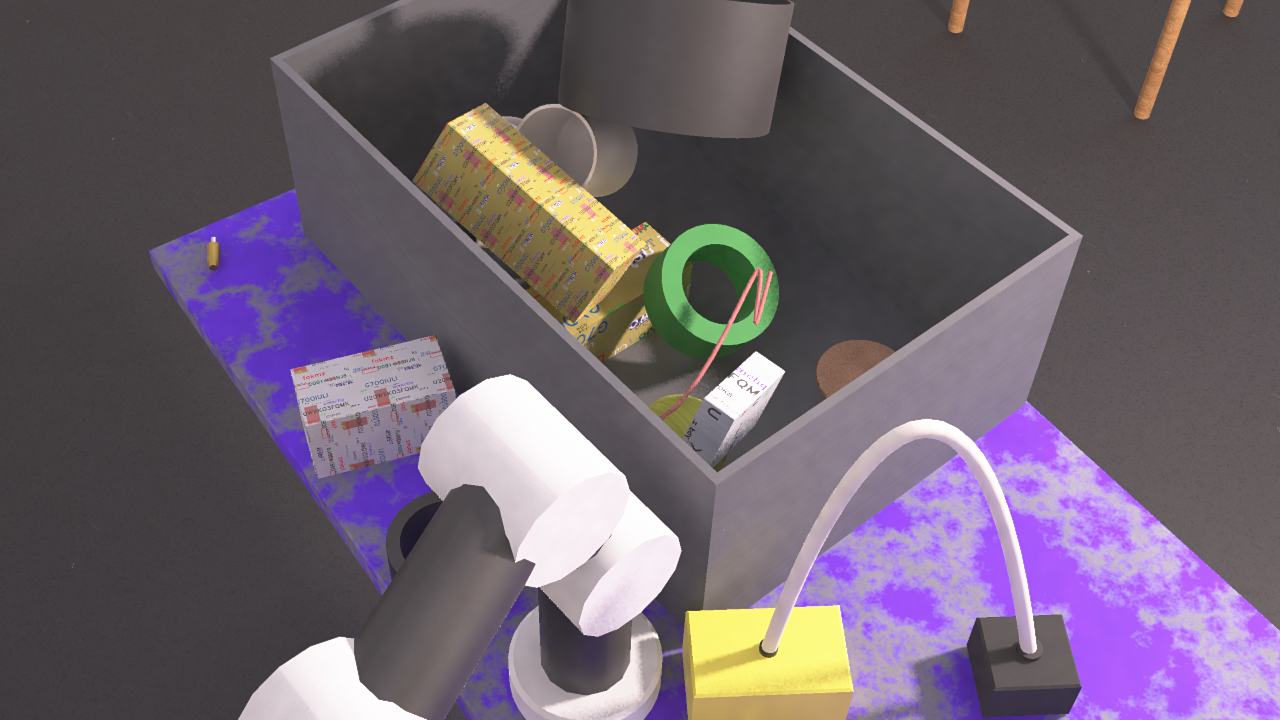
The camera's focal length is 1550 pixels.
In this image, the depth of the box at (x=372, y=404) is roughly 4.3 ft.
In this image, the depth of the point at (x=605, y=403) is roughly 3.9 ft.
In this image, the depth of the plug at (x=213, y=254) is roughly 5.0 ft.
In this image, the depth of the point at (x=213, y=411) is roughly 7.4 ft.
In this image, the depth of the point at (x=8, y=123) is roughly 8.7 ft.
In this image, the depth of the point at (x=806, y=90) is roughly 4.8 ft.
